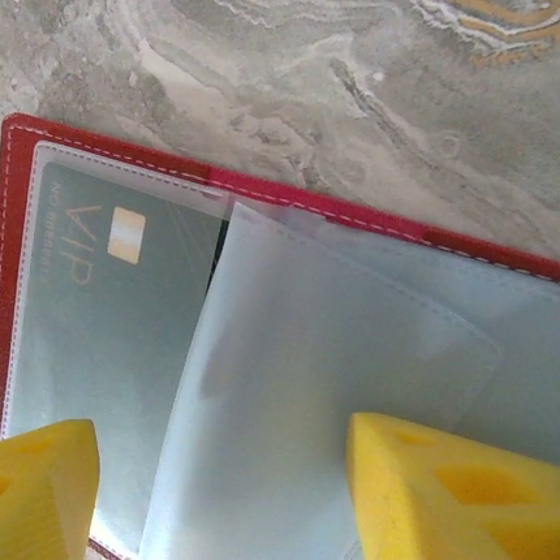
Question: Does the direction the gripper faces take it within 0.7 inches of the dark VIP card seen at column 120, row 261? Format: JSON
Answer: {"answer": false}

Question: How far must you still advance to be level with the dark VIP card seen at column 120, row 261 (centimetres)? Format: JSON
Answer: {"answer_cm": 3.4}

